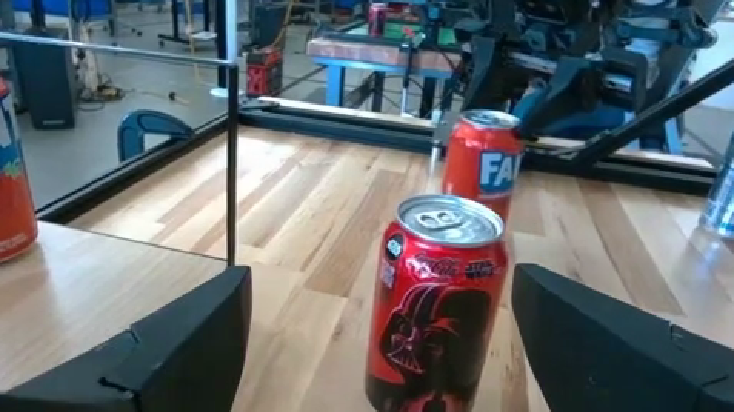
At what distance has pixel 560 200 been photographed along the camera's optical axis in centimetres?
61.3

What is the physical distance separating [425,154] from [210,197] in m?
0.322

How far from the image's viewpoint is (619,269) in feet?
1.555

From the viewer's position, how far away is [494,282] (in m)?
0.239

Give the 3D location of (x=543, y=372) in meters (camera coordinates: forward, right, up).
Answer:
(0.096, 0.033, -0.031)

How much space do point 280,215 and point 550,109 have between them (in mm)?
272

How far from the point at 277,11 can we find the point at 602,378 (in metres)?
4.860

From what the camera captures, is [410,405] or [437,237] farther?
[410,405]

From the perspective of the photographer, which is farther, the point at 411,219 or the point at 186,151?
the point at 186,151

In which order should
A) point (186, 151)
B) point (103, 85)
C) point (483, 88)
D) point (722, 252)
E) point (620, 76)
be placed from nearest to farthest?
point (620, 76), point (483, 88), point (722, 252), point (186, 151), point (103, 85)

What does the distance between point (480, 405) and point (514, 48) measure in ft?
1.089

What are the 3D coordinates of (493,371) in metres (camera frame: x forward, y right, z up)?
(0.334, 0.083, -0.109)

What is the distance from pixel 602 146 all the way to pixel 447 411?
20.41 inches

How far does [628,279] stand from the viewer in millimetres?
461

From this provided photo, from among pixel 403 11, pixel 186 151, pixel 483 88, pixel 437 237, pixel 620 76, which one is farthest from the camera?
pixel 403 11

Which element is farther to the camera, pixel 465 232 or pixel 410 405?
pixel 410 405

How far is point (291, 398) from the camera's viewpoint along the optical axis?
0.295 meters

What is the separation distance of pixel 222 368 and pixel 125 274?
0.261 m

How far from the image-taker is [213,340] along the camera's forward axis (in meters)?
0.080

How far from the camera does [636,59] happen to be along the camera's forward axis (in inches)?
15.97

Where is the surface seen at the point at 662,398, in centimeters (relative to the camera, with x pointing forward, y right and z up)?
(6.7, 3.8, -2.5)

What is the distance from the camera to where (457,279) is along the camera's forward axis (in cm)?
23.1

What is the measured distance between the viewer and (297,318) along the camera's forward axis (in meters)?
0.363
